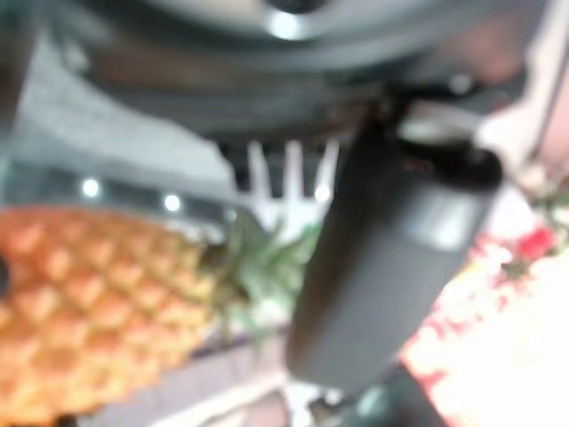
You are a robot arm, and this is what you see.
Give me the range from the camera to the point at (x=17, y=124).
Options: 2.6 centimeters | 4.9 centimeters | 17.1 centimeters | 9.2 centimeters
17.1 centimeters
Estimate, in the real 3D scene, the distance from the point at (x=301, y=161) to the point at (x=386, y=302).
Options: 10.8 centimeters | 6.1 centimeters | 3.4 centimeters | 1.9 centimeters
10.8 centimeters
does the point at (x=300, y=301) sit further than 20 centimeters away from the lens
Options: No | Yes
No
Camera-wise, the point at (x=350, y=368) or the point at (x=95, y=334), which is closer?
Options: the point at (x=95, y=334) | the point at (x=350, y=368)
the point at (x=350, y=368)
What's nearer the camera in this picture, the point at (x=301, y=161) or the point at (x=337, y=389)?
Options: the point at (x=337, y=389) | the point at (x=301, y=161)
the point at (x=337, y=389)
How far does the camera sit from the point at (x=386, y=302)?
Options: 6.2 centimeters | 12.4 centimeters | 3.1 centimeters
6.2 centimeters
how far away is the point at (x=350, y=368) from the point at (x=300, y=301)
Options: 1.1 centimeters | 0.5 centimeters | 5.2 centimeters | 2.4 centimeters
2.4 centimeters
